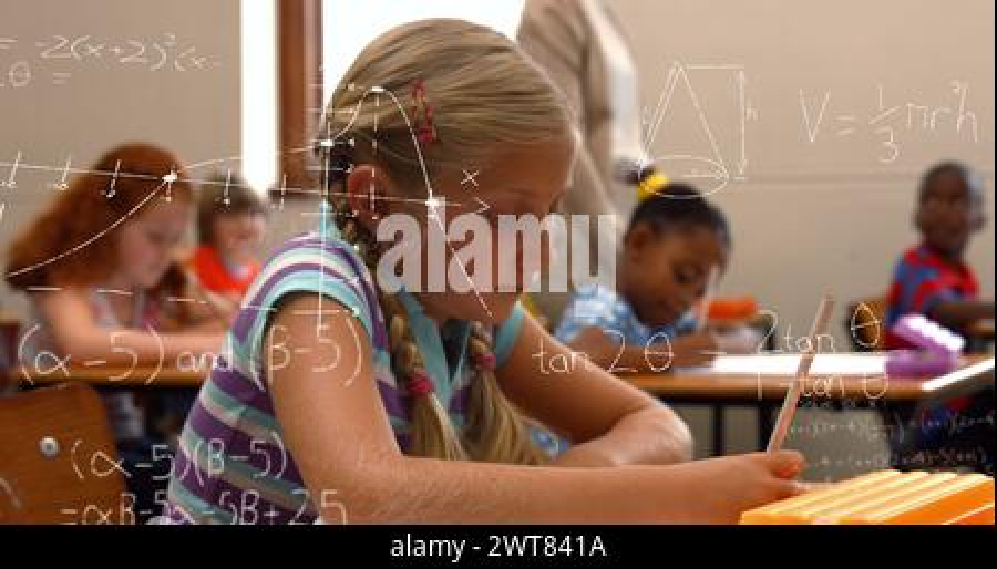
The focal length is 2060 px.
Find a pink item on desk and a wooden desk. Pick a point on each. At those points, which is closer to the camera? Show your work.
Pink item on desk: pixel (927, 350), depth ≈ 352.1 cm
Wooden desk: pixel (814, 386), depth ≈ 303.1 cm
Depths: 303.1 < 352.1
Closer: wooden desk
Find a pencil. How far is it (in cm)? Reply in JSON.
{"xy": [707, 297], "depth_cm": 354.6}
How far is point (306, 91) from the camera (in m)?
3.001
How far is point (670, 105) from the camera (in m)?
3.094
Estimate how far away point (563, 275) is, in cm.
310.4
